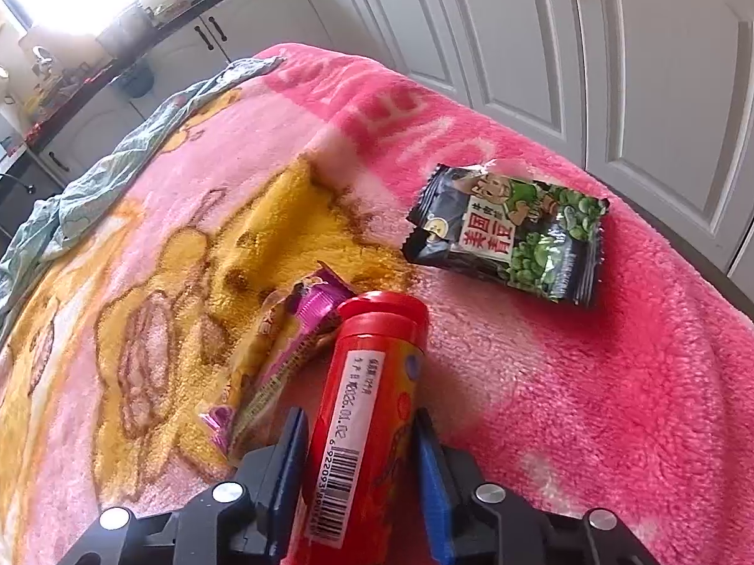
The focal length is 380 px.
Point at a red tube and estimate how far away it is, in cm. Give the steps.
Location: (366, 441)
Endpoints: (312, 431), (406, 450)
Apparent span = sqrt((406 - 312)^2 + (450 - 431)^2) = 96 px
Physical span ≈ 2.7 cm
Depth = focal length * physical span / apparent span = 380 * 2.7 / 96 = 10.7 cm
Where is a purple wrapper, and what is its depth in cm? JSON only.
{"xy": [279, 367], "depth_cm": 13.8}
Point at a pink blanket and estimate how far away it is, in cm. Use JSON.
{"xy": [642, 416], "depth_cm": 8.9}
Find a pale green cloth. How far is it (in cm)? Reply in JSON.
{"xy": [70, 211], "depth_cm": 36.2}
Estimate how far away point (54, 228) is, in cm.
40.6
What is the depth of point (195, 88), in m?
0.475
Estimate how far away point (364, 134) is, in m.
0.213
